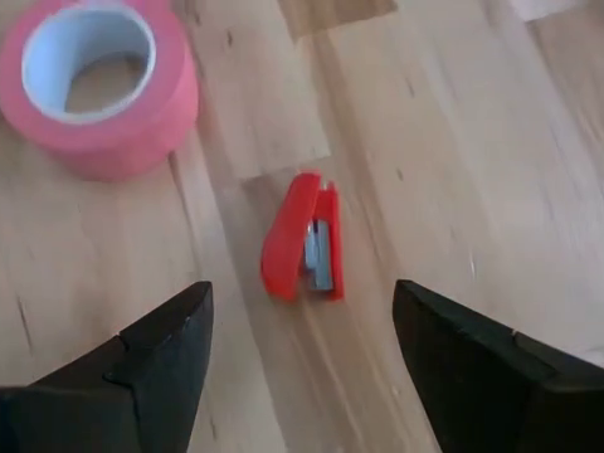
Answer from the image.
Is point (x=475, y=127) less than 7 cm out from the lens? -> No.
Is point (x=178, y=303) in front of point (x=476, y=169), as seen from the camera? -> Yes.
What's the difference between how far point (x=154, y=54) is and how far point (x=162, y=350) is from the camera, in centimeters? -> 6.2
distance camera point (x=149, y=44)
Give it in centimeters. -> 13.1
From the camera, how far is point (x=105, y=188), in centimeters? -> 14.3
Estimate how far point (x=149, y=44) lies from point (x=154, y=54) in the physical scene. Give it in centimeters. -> 0.5
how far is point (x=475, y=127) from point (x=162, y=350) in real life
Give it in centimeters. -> 14.0
